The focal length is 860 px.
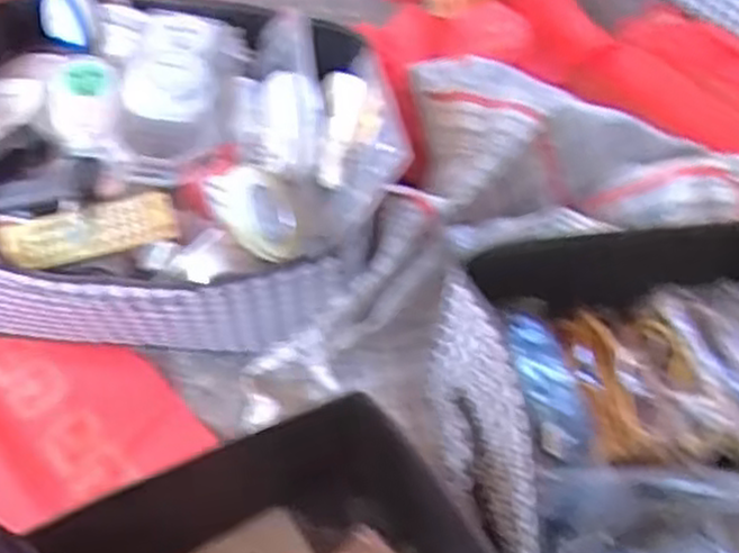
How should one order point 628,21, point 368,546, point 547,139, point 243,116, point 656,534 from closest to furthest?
point 656,534, point 368,546, point 243,116, point 547,139, point 628,21

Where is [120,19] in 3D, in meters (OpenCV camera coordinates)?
(-0.256, -0.265, 0.884)

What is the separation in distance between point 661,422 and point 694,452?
0.109 ft

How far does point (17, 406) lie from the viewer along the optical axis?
2.720 feet

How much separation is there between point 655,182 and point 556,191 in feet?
0.381

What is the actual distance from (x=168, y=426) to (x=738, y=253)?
548 mm

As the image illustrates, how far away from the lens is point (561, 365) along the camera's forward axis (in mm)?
724

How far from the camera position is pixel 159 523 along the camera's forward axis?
665 mm

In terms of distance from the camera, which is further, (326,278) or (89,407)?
(89,407)

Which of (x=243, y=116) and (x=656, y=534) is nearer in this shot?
(x=656, y=534)

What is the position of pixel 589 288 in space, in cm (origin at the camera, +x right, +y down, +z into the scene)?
(19.6, 1.0, 76.7)

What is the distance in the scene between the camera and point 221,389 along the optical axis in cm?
86.6

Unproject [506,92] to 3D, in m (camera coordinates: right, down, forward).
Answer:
(0.144, -0.193, 0.902)

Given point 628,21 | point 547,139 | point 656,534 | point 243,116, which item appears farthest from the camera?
point 628,21

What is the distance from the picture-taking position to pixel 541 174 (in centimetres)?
92.0

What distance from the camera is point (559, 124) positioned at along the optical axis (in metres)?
0.895

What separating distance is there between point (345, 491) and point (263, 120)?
1.145 feet

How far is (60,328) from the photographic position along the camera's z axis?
84.0cm

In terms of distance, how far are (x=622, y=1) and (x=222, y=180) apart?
73.3cm

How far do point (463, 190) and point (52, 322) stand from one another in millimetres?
412

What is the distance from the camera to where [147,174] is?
29.91 inches

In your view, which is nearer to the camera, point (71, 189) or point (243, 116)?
point (71, 189)

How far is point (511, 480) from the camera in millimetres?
615
